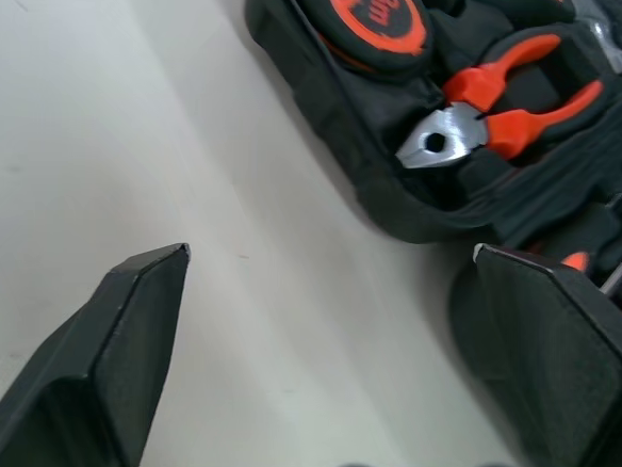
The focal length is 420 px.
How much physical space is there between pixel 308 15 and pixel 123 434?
0.139 m

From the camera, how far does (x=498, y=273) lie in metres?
0.091

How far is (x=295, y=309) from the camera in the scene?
132mm

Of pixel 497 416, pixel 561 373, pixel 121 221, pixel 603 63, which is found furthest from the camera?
pixel 603 63

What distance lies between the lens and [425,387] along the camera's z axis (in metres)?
0.142

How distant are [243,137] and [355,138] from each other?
0.038m

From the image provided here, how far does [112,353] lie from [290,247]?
8.2cm

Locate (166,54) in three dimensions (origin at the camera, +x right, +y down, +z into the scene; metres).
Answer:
(-0.050, -0.062, 0.146)

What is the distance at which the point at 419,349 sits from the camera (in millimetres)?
146

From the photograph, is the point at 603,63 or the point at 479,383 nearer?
the point at 479,383

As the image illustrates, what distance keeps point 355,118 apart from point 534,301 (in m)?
0.086

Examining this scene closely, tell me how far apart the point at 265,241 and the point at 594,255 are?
128 millimetres

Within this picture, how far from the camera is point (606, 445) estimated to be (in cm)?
6.3

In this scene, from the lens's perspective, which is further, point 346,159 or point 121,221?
point 346,159

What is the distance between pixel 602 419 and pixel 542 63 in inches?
7.30

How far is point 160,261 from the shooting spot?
8.3 centimetres

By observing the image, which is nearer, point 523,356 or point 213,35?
point 523,356

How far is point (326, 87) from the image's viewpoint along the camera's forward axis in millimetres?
146

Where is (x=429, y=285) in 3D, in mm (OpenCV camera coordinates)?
(43, 19, 156)

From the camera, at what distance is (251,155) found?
0.145 m

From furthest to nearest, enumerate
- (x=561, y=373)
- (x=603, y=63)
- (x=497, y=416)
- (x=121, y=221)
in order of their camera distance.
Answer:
(x=603, y=63) > (x=497, y=416) > (x=121, y=221) > (x=561, y=373)

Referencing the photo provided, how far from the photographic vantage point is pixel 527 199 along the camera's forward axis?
0.162 meters

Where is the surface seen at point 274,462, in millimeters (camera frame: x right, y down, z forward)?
(-10, 62, 113)
